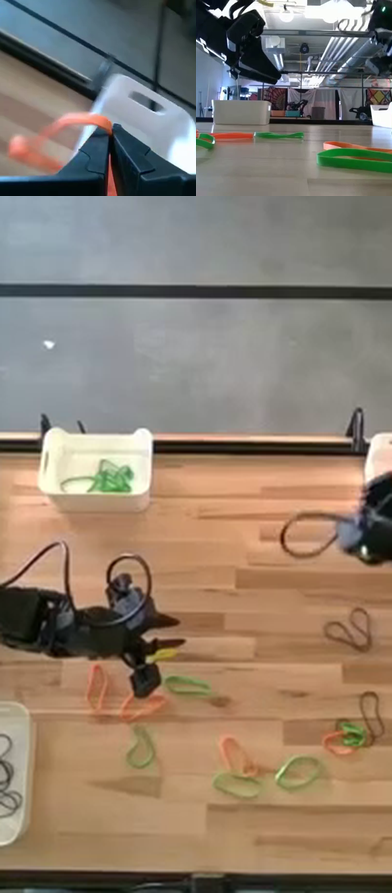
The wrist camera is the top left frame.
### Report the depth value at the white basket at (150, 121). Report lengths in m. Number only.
0.320

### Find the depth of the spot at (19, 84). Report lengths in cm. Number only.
29.2

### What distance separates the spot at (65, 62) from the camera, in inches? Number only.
62.5

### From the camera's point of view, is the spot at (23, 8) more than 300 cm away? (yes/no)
no

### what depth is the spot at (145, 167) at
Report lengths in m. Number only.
0.063

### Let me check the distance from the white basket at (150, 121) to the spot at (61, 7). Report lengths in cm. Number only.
196.8

